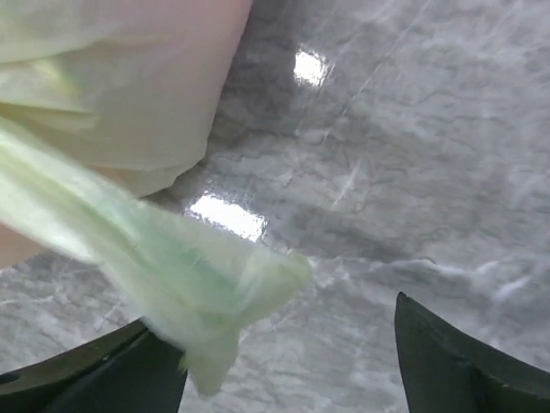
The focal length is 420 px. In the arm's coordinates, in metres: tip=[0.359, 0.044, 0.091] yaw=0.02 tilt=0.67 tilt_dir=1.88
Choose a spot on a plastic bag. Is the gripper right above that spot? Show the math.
Plastic bag: at (199, 281)
Where the gripper would land: (331, 254)
Gap right in the image ≈ -0.015 m
Gap up in the image ≈ 0.020 m (measured parallel to the ground, though from here the point appears below the landing spot)
Image right, in the arm's axes = (cos(yaw), sin(yaw)) = (cos(0.02), sin(0.02)) = (1.000, 0.020)
Image up, in the arm's axes = (-sin(yaw), cos(yaw)) = (-0.020, 1.000)
Move = gap right * image right + gap up * image up = -0.015 * (1.000, 0.020) + 0.020 * (-0.020, 1.000) = (-0.015, 0.020) m
Goal = tip + move = (0.359, 0.044) + (-0.015, 0.020) = (0.344, 0.064) m
Length of the move = sqrt((-0.015)^2 + 0.020^2) = 0.025 m
Lined up (within 0.02 m)? 0.025 >= 0.02, so no
